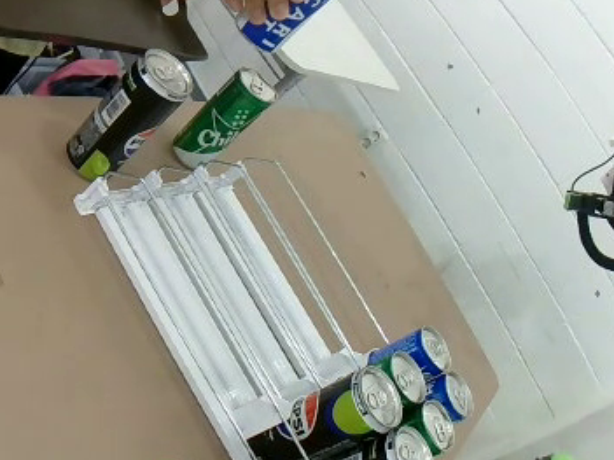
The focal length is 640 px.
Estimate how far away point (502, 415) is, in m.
2.034
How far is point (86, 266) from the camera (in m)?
0.544
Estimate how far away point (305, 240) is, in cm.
83.0
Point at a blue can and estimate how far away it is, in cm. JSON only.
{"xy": [429, 348], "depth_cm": 61.5}
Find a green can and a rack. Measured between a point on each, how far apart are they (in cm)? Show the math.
Green can: pixel (245, 95), depth ≈ 64.5 cm
Rack: pixel (242, 313), depth ≈ 65.4 cm
Gap in the image plane ≈ 22.8 cm
Depth gap = 65.4 - 64.5 = 0.9 cm
Distance = √(gap in the image plane² + depth gap²) = √(22.8² + 0.9²) = 22.8 cm
